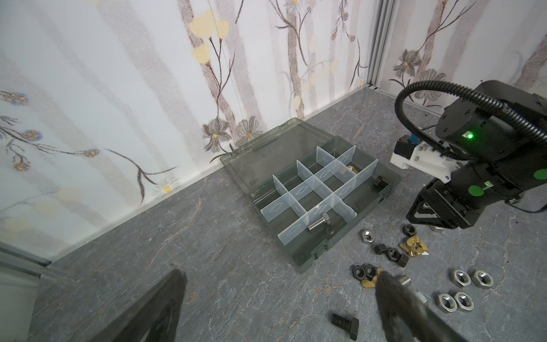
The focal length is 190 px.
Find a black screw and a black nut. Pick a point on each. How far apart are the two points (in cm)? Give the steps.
Black screw: at (350, 325), depth ~ 30.0 cm
Black nut: at (409, 229), depth ~ 39.4 cm
Gap in the image plane ~ 19.5 cm
Depth gap = 39.4 - 30.0 = 9.4 cm
Straight-line distance = sqrt(gap in the image plane**2 + depth gap**2) = sqrt(19.5**2 + 9.4**2) = 21.6 cm
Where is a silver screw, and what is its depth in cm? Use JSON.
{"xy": [323, 220], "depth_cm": 40.8}
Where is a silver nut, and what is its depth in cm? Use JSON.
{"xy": [481, 278], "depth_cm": 32.9}
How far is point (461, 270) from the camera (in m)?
0.334
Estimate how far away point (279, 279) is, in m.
0.361
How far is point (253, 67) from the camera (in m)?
0.539
